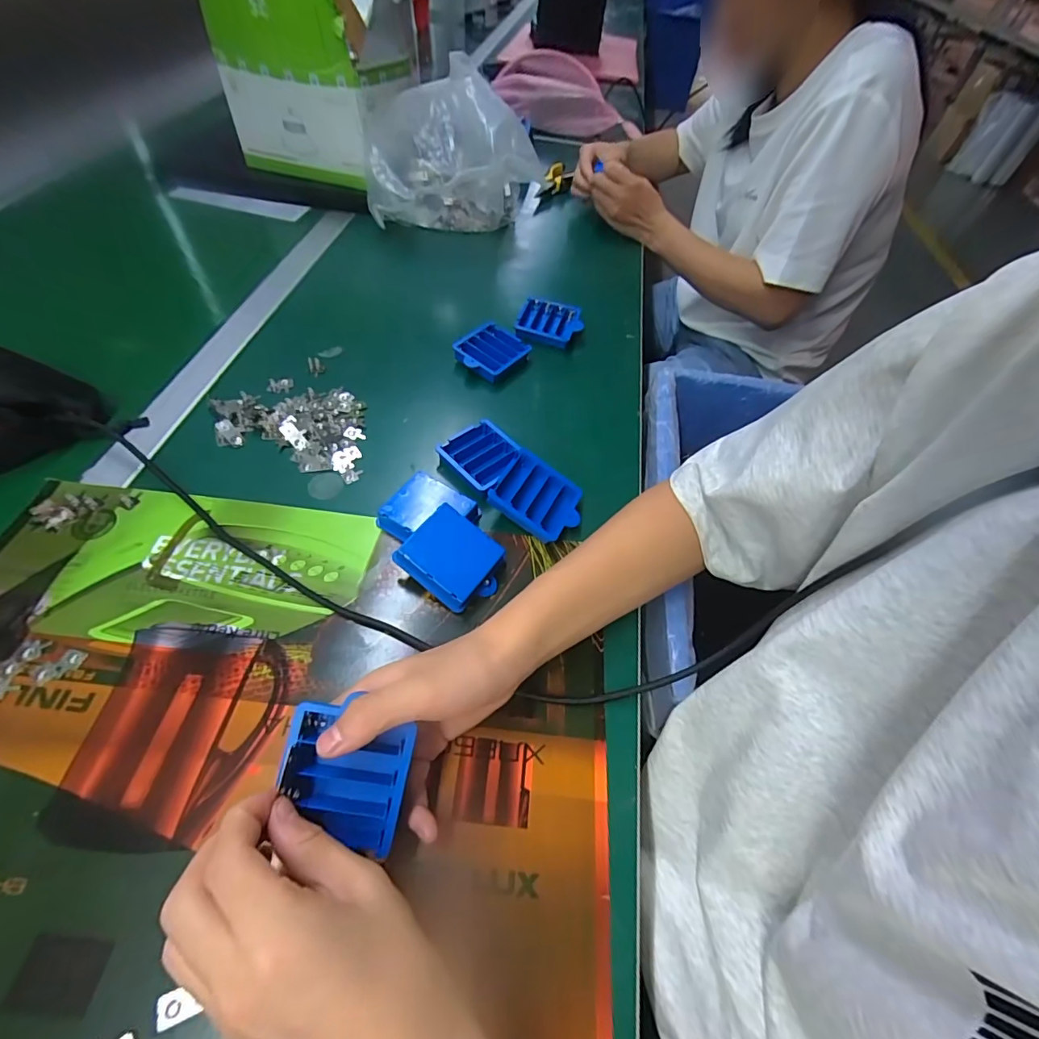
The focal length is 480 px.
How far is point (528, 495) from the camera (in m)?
0.417
